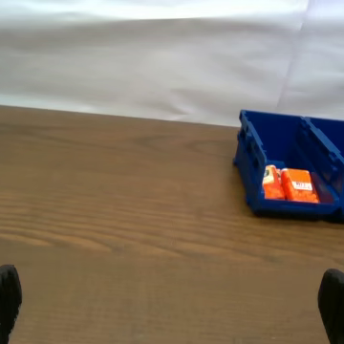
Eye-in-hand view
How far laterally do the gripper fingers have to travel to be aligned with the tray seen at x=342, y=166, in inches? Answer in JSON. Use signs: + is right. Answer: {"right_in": 7.4}
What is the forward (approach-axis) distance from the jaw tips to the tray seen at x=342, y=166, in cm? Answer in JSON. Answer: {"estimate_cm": 26.2}
